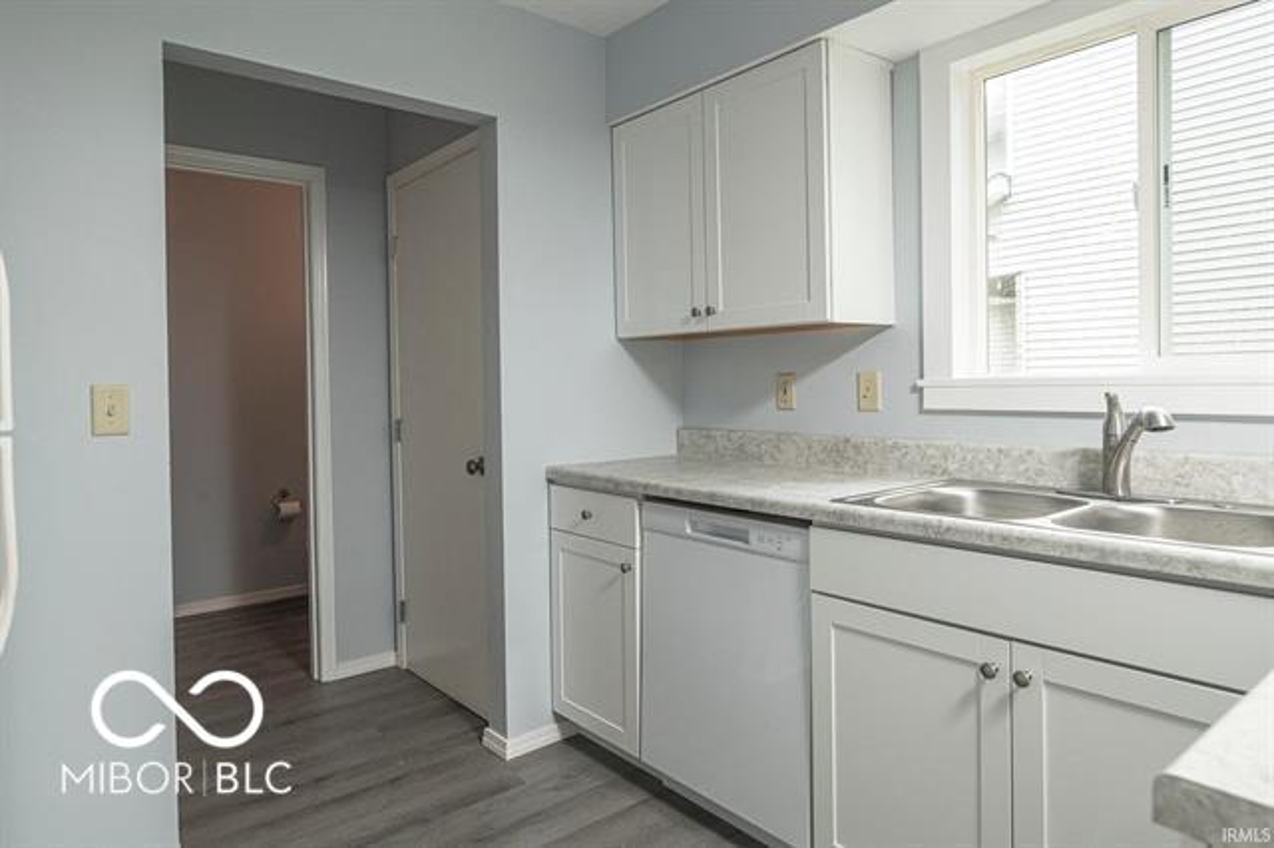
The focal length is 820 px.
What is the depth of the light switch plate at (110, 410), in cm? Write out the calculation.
Edge pixels: (110, 383), (110, 437)
True size ≈ 12.3 cm
Size in the image = 437 - 383 = 54 px
Distance from the camera = focal length × true size / size in the image = 820 × 12.3 / 54 = 186.8 cm
